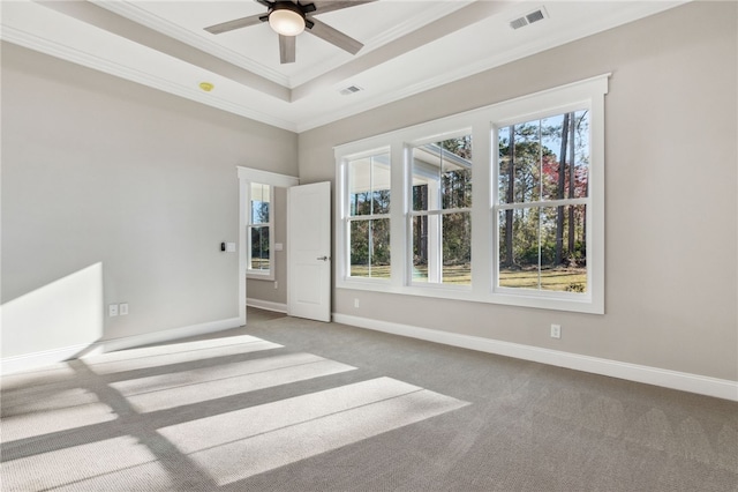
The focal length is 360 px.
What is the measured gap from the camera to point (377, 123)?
475 cm

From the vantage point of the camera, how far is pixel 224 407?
2494mm

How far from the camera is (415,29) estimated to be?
3482 mm

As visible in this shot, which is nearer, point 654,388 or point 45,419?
point 45,419

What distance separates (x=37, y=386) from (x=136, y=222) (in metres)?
1.78

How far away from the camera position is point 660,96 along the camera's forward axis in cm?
284

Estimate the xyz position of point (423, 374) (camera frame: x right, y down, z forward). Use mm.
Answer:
(470, 1103, 3113)

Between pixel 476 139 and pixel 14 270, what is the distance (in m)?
4.51

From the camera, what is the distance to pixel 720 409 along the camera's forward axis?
2426 mm

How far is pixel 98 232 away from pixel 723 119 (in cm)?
548

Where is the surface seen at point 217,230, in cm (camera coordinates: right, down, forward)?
(-198, -20, 473)

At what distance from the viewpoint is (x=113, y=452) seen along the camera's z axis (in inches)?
76.8

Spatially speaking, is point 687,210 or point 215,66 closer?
point 687,210

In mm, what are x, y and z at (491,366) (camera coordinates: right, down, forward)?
(1111, 1090, 3283)

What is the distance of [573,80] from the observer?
3.25 meters

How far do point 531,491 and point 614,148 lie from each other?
8.92ft

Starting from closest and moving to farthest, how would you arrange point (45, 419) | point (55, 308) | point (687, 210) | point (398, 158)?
point (45, 419)
point (687, 210)
point (55, 308)
point (398, 158)

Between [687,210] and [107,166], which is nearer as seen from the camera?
[687,210]

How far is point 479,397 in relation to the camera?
104 inches

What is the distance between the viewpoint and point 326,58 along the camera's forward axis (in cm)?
412

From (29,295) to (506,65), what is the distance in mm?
4986

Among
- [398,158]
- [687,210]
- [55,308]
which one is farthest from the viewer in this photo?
[398,158]

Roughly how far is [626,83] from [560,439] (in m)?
2.80
